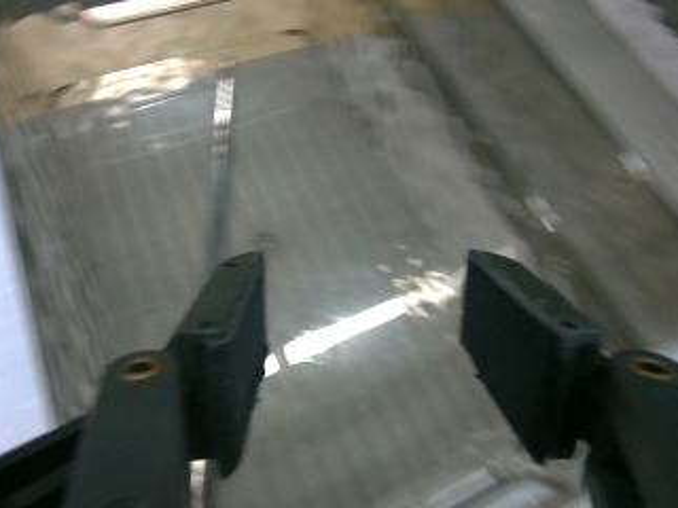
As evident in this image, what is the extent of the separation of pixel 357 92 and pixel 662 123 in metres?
0.185

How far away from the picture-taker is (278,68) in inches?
10.28

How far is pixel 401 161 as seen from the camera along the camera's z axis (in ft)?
0.804

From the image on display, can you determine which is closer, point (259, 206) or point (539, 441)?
point (539, 441)

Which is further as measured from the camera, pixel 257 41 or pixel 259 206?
pixel 257 41

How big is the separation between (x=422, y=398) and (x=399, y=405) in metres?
0.011

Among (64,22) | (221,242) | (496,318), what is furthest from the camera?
(64,22)

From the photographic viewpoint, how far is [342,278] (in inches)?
8.37

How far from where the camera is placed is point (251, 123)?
24.3 centimetres

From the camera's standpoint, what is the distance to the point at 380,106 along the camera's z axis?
0.850ft

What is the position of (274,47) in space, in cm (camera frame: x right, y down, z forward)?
(-3.8, -12.0, 26.7)

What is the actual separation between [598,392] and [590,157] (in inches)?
9.06

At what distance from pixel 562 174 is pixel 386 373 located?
0.492 ft

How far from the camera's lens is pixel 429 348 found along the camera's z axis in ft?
0.669

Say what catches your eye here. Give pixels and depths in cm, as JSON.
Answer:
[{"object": "thin metal rod", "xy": [221, 159], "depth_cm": 23.2}]

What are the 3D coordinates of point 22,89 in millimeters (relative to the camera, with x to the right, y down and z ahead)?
(-160, -83, 227)

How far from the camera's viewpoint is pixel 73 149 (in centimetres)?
22.5

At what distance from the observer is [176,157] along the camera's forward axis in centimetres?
23.0
